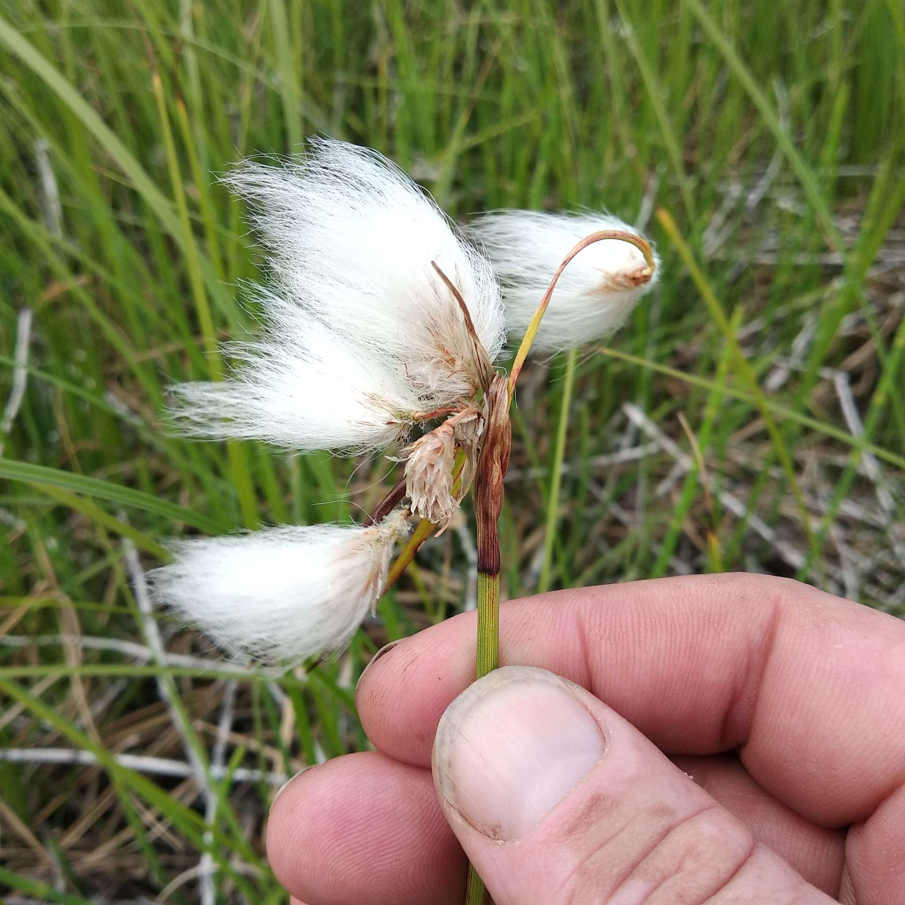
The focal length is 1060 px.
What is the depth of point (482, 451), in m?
0.103
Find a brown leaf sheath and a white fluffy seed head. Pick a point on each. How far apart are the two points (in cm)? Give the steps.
Brown leaf sheath: pixel (492, 474), depth ≈ 10.2 cm
White fluffy seed head: pixel (375, 264), depth ≈ 10.6 cm
Gap in the image plane ≈ 2.4 cm
Depth gap = 10.6 - 10.2 = 0.4 cm
Straight-line distance = √(gap in the image plane² + depth gap²) = √(2.4² + 0.4²) = 2.4 cm
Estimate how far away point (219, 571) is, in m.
0.105
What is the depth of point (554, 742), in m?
0.117
